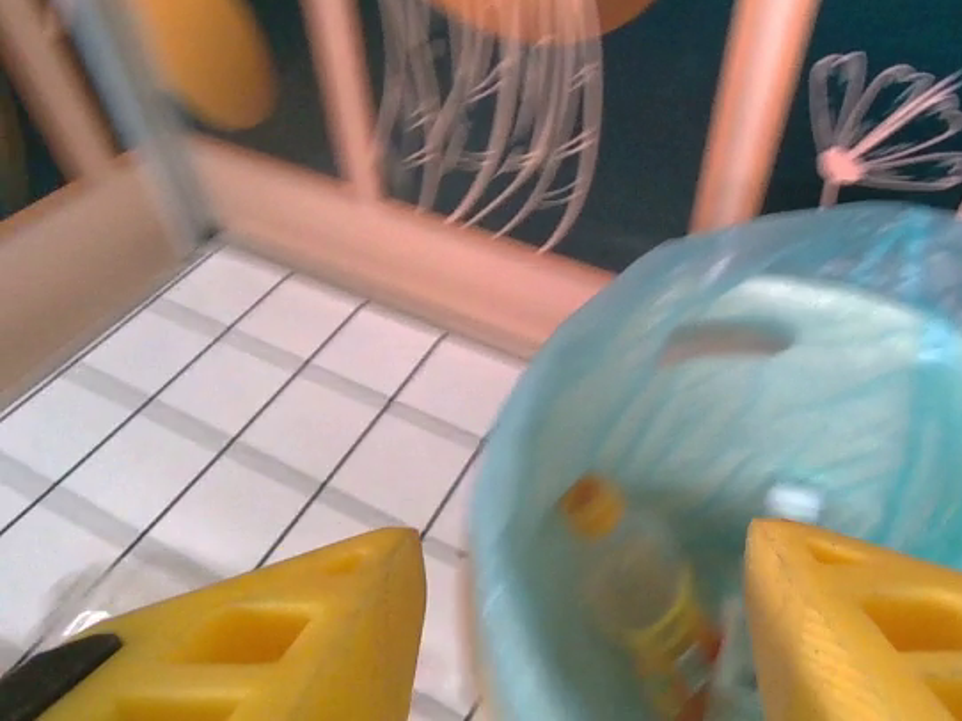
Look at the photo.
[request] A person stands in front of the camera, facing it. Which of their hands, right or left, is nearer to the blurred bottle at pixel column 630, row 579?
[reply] left
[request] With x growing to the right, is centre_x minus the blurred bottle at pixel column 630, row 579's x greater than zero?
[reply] no
